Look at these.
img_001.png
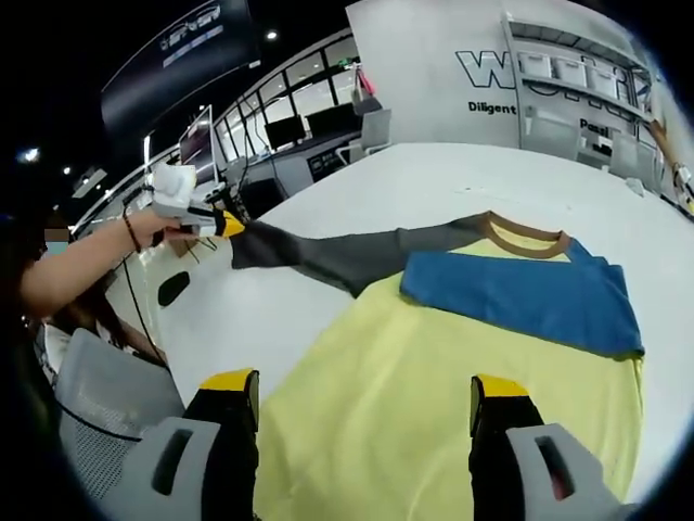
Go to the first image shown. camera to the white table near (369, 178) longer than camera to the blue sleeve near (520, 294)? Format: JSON {"estimate": true}
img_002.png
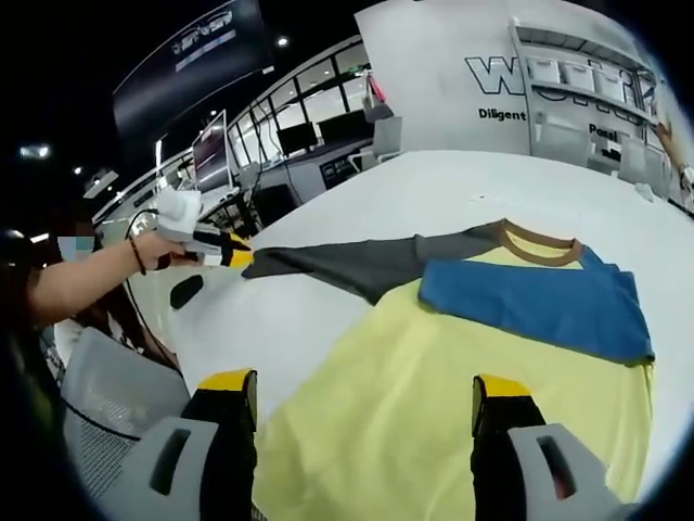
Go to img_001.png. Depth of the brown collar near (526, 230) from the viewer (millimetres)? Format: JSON {"estimate_mm": 264}
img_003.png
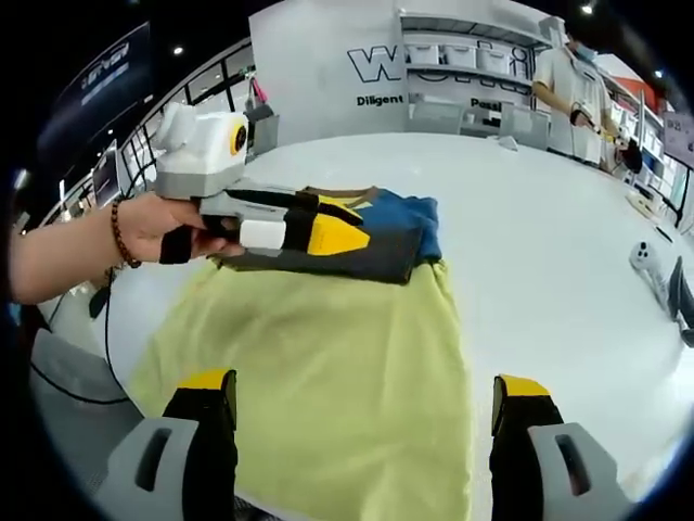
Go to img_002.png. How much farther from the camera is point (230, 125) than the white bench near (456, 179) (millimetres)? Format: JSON {"estimate_mm": 4027}
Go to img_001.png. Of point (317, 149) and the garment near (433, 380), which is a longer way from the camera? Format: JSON {"estimate": "point (317, 149)"}
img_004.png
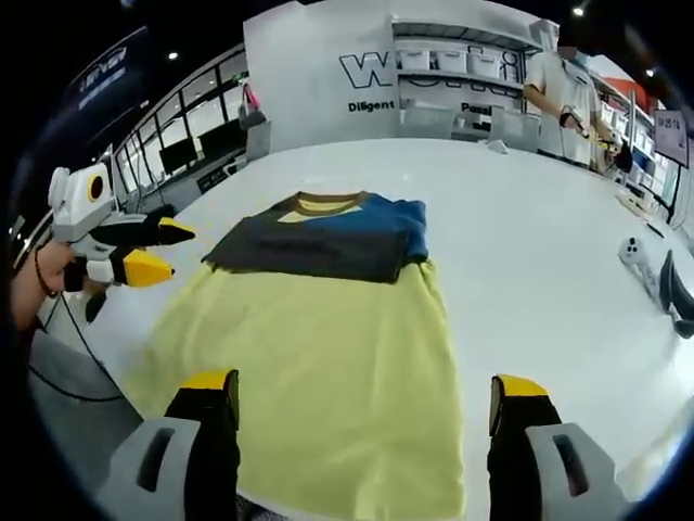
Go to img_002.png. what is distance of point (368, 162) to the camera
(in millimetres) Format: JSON {"estimate_mm": 2199}
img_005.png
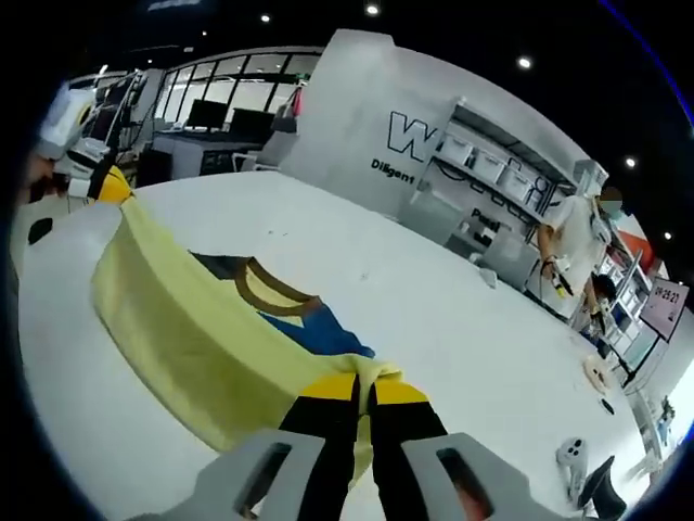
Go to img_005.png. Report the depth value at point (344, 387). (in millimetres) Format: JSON {"estimate_mm": 91}
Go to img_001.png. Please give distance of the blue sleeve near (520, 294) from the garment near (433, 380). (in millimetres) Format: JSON {"estimate_mm": 131}
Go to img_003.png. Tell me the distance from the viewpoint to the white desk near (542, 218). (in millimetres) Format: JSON {"estimate_mm": 299}
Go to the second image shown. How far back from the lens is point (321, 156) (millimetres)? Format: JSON {"estimate_mm": 2023}
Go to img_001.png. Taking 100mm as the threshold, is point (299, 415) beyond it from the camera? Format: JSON {"estimate": true}
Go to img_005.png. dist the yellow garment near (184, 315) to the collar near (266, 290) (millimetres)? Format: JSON {"estimate_mm": 185}
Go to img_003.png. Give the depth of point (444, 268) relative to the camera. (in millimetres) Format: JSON {"estimate_mm": 230}
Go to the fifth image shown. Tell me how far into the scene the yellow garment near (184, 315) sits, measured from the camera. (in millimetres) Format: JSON {"estimate_mm": 131}
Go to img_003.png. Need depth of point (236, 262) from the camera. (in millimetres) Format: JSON {"estimate_mm": 289}
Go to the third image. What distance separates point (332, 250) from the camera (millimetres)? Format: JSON {"estimate_mm": 171}
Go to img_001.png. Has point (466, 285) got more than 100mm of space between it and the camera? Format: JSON {"estimate": true}
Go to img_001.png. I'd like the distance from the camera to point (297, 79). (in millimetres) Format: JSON {"estimate_mm": 2990}
